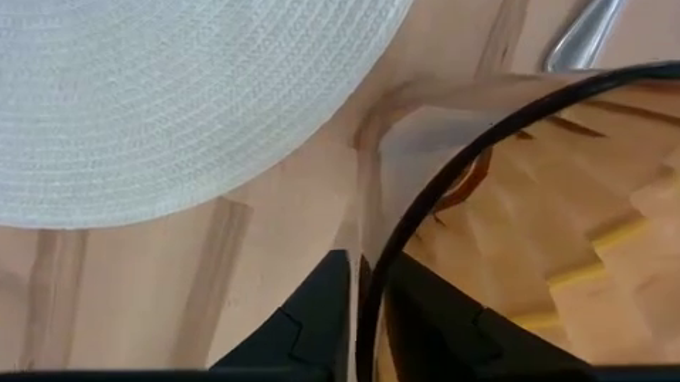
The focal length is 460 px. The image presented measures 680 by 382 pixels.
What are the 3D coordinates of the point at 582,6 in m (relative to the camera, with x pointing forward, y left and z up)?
(0.212, -0.110, 0.084)

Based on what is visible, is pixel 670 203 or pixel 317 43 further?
pixel 670 203

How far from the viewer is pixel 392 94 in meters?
0.218

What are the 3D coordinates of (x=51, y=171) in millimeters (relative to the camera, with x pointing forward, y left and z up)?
(218, 138, 10)

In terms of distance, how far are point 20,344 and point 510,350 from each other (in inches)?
10.85

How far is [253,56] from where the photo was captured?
20.8cm

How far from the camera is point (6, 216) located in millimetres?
222

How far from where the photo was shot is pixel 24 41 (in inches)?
7.96

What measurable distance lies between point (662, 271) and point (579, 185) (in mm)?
71

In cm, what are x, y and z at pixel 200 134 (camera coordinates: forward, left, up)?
(21.7, 6.5, 2.7)

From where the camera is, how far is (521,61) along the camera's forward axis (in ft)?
0.713

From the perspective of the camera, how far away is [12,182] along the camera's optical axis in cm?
21.8

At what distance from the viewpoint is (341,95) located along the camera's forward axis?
0.215m

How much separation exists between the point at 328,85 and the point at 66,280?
0.553 ft

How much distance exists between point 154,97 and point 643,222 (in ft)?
0.808

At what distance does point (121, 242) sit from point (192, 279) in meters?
0.040

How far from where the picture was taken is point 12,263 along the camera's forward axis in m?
0.232

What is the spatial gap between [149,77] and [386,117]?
0.360 feet

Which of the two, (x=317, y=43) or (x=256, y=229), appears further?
(x=256, y=229)

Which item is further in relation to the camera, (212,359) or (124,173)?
(212,359)

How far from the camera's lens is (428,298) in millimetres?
80
